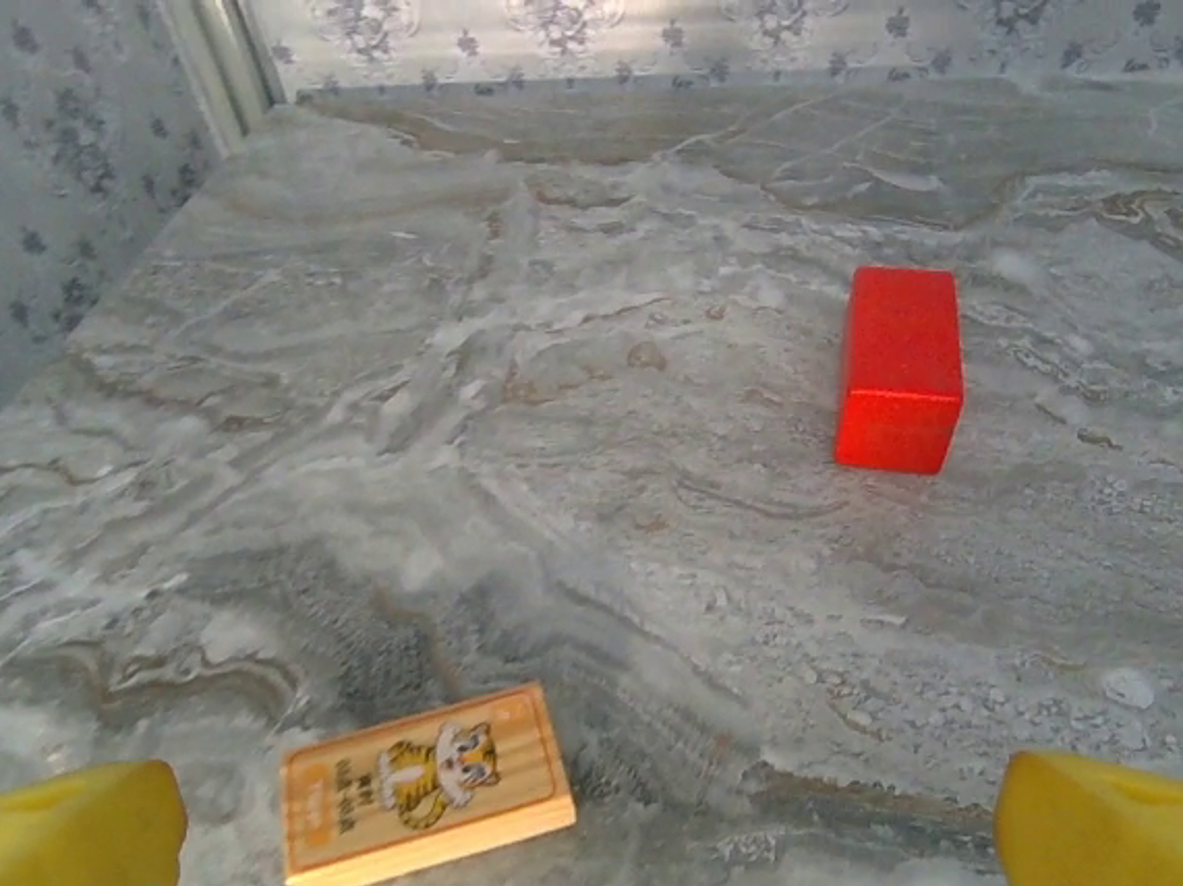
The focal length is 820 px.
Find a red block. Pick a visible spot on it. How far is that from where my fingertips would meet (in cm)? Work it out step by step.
Where the fingertips would meet: pixel (583, 803), depth ≈ 9.3 cm
Red block: pixel (900, 404), depth ≈ 21.7 cm
Ahead = object depth - fingertip depth = 21.7 - 9.3 = 12.4 cm
Right of the fingertips ≈ 8.7 cm
Down from the fingertips ≈ -6.0 cm
Distance = √(ahead² + right² + down²) = √(12.4² + 8.7² + (-6.0)²) = 16.3 cm
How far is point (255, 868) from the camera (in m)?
0.178
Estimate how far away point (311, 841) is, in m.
0.167
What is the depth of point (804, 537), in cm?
22.3
